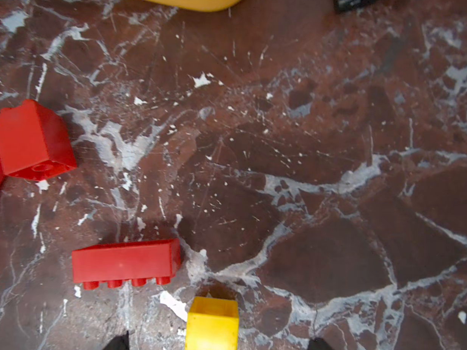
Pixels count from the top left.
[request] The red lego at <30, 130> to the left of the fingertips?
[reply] yes
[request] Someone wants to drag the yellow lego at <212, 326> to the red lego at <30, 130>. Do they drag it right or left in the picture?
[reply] left
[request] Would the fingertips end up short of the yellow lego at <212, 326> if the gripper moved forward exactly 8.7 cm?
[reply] no
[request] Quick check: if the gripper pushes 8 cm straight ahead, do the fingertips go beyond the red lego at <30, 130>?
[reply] no
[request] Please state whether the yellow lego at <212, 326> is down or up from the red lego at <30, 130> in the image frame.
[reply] down
